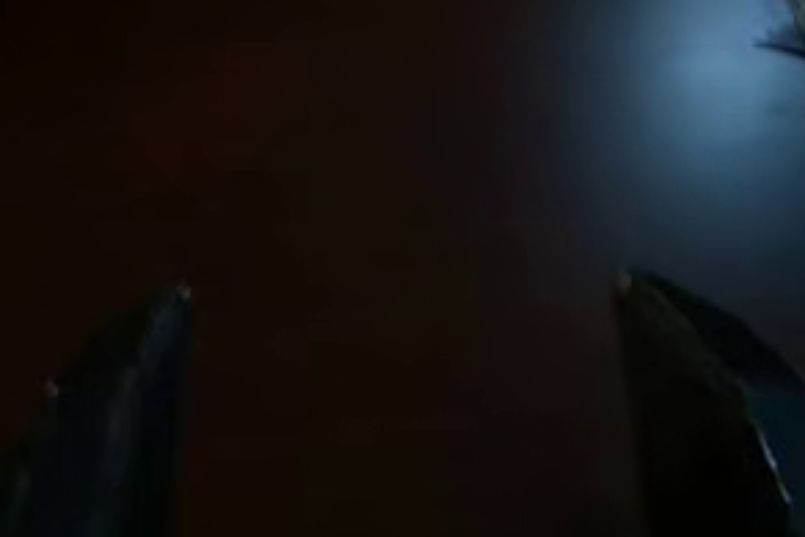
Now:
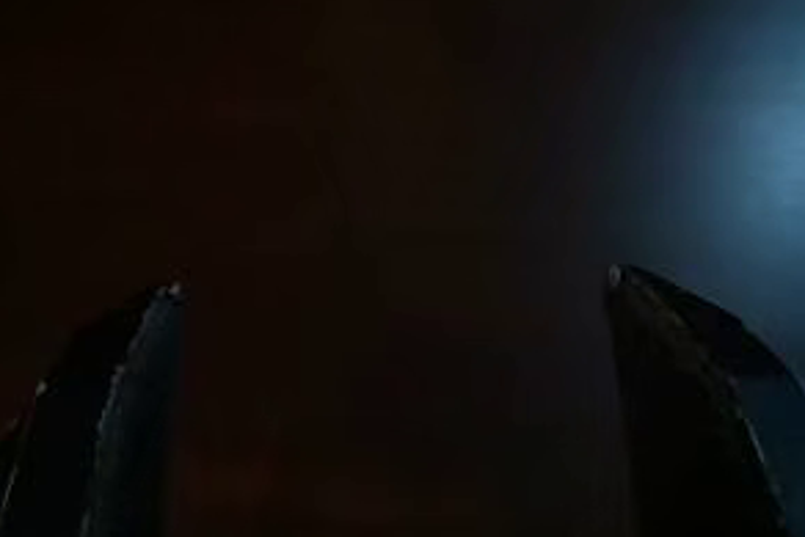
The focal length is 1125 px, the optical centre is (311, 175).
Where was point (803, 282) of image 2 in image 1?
hidden
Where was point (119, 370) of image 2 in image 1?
on the gripper
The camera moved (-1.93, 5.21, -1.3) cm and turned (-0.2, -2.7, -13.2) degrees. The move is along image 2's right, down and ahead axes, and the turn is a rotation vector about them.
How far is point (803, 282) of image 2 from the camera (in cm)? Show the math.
In image 1: hidden, so can't triangulate
Depth by eye: about 24.2 cm
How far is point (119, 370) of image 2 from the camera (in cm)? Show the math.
In image 1: it moves with the camera, so can't triangulate
Depth by eye: about 9.2 cm
